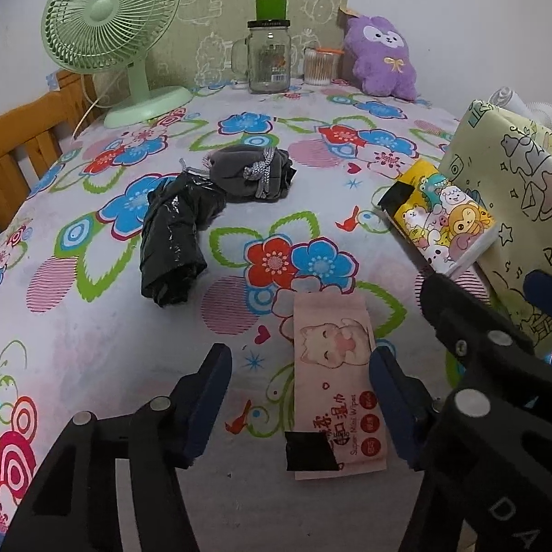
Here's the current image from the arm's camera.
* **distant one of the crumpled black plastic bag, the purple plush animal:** The purple plush animal.
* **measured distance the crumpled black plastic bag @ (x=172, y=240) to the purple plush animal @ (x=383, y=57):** 51 cm.
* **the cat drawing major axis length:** 3 cm.
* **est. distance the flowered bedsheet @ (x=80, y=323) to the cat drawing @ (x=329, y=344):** 15 cm.
